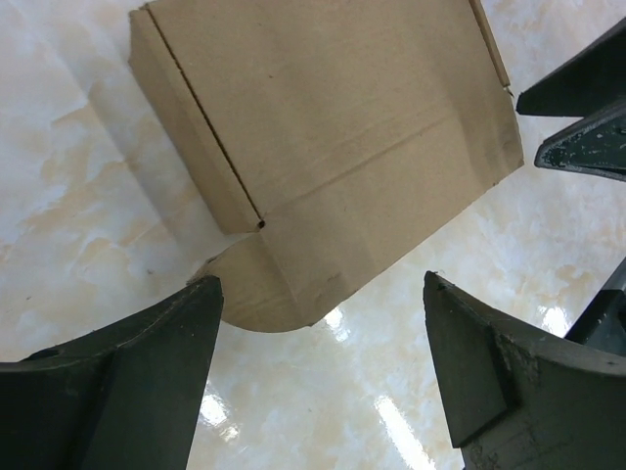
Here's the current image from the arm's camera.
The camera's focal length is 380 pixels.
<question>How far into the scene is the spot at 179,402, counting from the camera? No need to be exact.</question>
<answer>11 cm</answer>
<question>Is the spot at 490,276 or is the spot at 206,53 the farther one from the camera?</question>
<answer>the spot at 490,276</answer>
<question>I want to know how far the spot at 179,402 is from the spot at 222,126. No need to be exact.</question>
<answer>10 cm</answer>
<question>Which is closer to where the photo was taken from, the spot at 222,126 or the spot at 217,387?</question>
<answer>the spot at 222,126</answer>
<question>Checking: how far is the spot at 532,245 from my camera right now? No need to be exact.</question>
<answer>31 cm</answer>
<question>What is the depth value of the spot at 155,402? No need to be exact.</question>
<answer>9 cm</answer>
